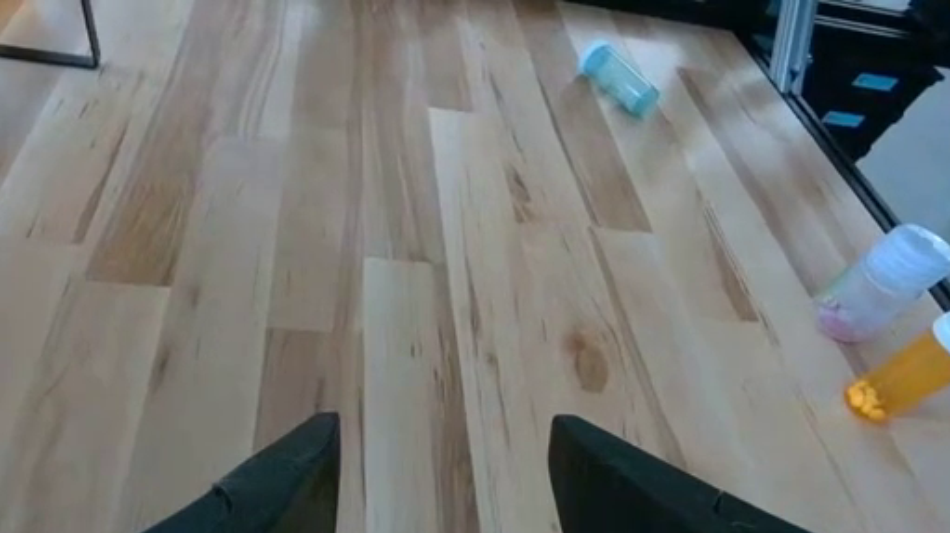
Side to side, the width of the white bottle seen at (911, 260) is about 0.031 metres.
